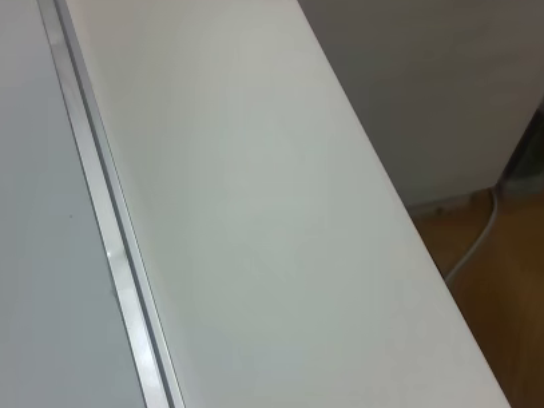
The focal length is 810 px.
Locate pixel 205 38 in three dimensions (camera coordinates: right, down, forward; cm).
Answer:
(-4.3, -10.6, 52.7)

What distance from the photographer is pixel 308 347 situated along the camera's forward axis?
39.2 cm

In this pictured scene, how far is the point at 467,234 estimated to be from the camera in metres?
1.33

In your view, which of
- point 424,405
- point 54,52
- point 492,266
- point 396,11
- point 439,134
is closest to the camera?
point 424,405

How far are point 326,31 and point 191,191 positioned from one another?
482 mm

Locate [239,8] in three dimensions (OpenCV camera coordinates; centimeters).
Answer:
(-2.2, -13.0, 55.1)

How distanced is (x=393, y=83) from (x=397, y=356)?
0.65 m

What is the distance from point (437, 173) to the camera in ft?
3.97

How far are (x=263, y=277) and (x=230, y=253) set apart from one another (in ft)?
0.07

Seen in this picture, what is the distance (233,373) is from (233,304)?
3.8cm

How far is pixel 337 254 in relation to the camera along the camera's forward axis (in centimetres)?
42.9

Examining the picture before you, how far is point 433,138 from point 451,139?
0.03m

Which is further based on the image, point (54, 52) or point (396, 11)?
point (396, 11)

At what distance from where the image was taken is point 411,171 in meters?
1.19

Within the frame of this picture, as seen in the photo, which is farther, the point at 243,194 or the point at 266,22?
the point at 266,22

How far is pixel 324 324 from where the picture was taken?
401 mm

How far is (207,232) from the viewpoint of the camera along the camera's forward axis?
0.43 m

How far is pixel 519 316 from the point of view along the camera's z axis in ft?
4.09

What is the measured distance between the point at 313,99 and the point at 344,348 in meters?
0.17

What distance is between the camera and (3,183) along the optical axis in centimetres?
43.9

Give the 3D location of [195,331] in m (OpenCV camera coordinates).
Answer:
(-0.037, 0.062, 0.391)

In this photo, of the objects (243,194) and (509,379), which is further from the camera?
(509,379)

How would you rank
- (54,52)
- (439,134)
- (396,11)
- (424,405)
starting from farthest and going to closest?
(439,134), (396,11), (54,52), (424,405)
